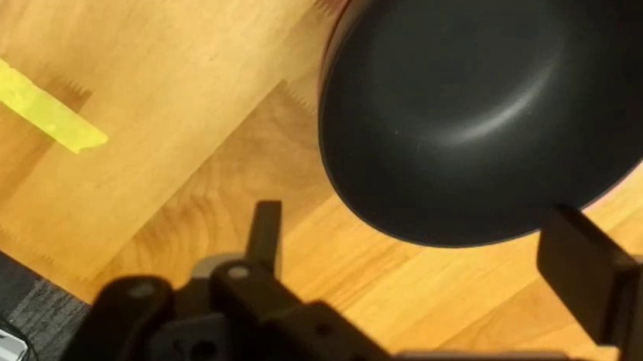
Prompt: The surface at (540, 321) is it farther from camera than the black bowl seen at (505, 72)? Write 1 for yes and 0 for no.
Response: 1

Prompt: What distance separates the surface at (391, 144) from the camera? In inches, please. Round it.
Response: 12 in, roughly.

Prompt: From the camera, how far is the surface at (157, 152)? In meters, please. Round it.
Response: It's 0.36 m away.

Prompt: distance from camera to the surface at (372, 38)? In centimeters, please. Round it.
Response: I'd estimate 28 cm.

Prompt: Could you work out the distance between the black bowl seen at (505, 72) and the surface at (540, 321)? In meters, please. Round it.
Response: My estimate is 0.21 m.

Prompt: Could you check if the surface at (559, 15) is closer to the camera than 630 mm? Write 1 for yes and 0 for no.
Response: 1

